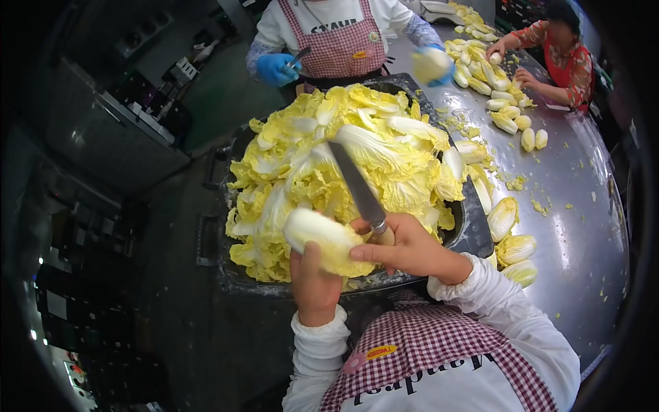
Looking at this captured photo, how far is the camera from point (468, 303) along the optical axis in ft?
0.782

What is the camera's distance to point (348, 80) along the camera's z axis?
60.5 cm

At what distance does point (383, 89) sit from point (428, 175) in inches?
14.48

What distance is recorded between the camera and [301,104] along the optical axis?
53.6cm

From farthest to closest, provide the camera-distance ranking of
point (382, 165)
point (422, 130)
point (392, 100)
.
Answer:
point (392, 100)
point (422, 130)
point (382, 165)

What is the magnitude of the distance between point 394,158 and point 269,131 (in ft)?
1.213

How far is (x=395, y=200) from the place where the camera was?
1.010 feet

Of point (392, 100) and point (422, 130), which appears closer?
point (422, 130)

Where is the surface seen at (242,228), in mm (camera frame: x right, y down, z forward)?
(-205, 67, 522)

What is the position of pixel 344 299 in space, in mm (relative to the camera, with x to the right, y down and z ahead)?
(147, 592, 1201)

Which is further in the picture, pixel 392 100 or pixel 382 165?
pixel 392 100

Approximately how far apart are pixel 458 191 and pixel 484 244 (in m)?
0.115

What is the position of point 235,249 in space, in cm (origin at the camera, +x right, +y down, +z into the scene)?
(-22.0, 11.9, 50.2)

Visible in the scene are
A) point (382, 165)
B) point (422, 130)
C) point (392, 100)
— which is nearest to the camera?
point (382, 165)

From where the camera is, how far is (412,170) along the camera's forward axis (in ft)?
0.988

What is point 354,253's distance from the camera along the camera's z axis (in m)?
0.232

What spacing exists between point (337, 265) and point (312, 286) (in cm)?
4.1

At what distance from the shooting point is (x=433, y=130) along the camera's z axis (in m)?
0.370

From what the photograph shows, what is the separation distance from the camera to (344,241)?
242 millimetres

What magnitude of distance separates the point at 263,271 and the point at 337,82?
0.607 meters

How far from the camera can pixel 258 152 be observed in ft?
1.731

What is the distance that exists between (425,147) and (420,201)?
160 millimetres
